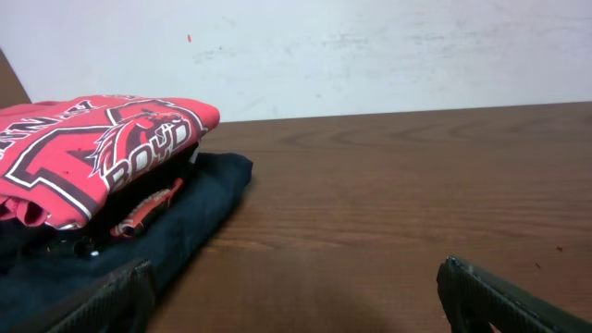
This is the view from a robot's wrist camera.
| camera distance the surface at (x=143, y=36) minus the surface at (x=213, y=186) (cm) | 21.7 |
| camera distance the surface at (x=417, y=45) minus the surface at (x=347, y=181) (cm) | 11.9 |
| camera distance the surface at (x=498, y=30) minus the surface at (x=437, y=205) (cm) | 15.7 |
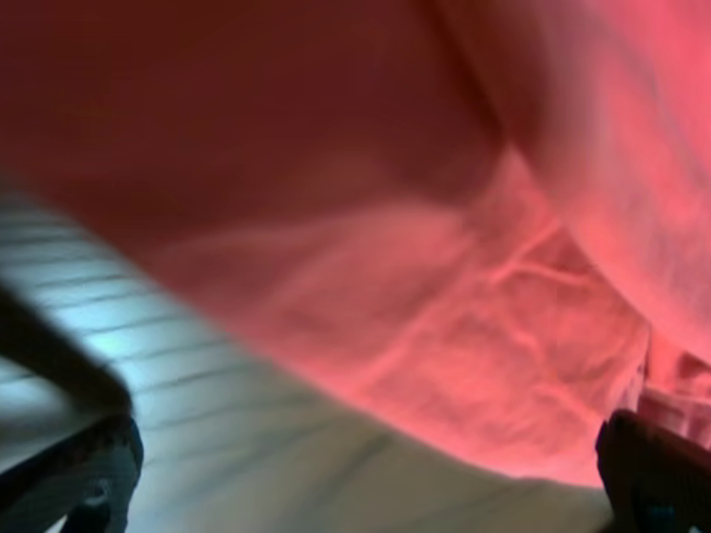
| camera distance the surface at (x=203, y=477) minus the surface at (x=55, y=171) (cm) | 4.1 |
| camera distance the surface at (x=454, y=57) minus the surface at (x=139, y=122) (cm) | 2.4 |
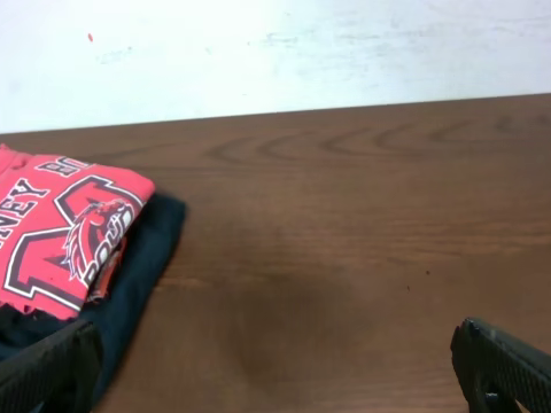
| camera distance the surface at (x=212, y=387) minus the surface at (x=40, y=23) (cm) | -14.2 |
